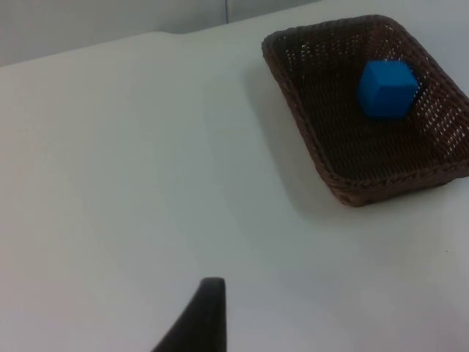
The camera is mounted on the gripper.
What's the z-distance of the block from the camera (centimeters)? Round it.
53
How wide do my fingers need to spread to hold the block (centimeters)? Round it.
7
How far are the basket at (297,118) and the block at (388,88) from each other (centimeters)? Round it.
12
